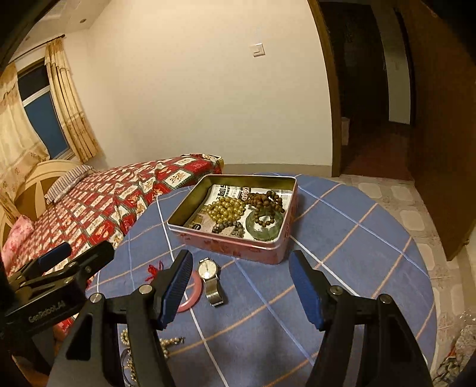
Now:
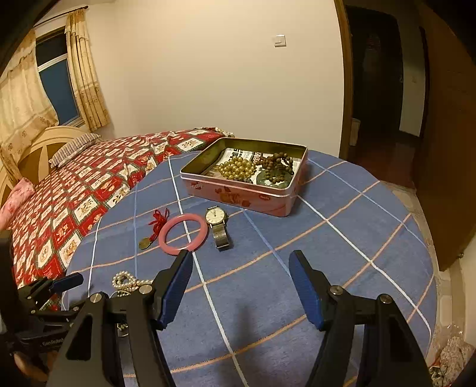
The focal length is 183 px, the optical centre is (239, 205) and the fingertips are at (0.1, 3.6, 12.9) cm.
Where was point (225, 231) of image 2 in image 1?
[217, 289]
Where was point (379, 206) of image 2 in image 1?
[376, 236]
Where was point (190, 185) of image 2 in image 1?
[179, 235]
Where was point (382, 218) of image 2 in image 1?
[380, 252]
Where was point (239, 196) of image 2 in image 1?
[229, 247]
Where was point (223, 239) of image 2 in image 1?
[216, 298]
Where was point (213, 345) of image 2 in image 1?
out of view
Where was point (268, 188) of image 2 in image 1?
[257, 241]
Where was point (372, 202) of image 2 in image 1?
[369, 233]
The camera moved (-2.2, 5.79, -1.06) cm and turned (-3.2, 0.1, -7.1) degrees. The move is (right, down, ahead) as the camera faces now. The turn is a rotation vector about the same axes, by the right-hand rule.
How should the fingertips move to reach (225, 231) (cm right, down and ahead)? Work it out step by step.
Same point in image 1: (217, 289)
Lens distortion: too large to triangulate
Depth ≈ 22.5 cm
Right of the camera ≈ -1.9 cm
Down from the camera ≈ 3.3 cm
Offset = (right, down, depth) - fingertips = (-1.9, 3.3, 22.5) - (0.1, 3.6, 12.9) = (-2.0, -0.3, 9.6) cm
Between the fingers? no
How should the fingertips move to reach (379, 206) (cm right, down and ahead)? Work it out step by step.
Same point in image 1: (376, 236)
Lens distortion: too large to triangulate
Depth ≈ 22.7 cm
Right of the camera ≈ 21.9 cm
Down from the camera ≈ 0.2 cm
Offset = (right, down, depth) - fingertips = (21.9, 0.2, 22.7) - (0.1, 3.6, 12.9) = (21.8, -3.4, 9.8) cm
Between the fingers? no
